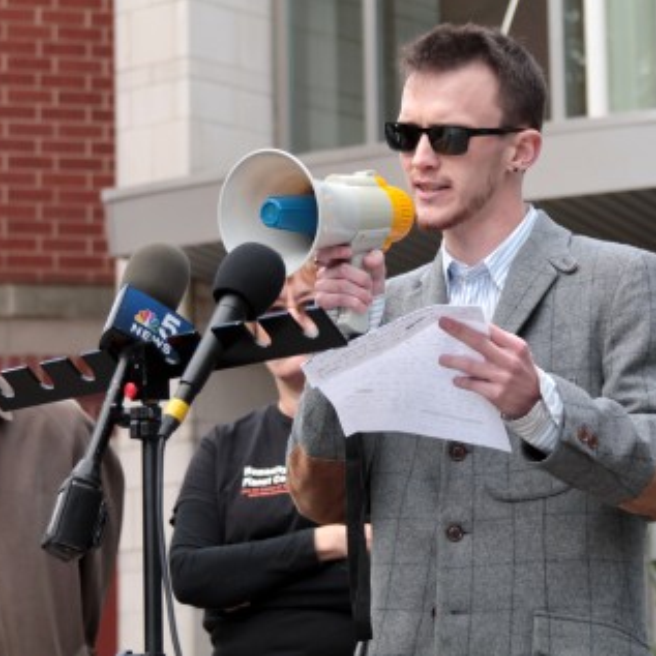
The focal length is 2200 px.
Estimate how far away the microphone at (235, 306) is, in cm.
376.0
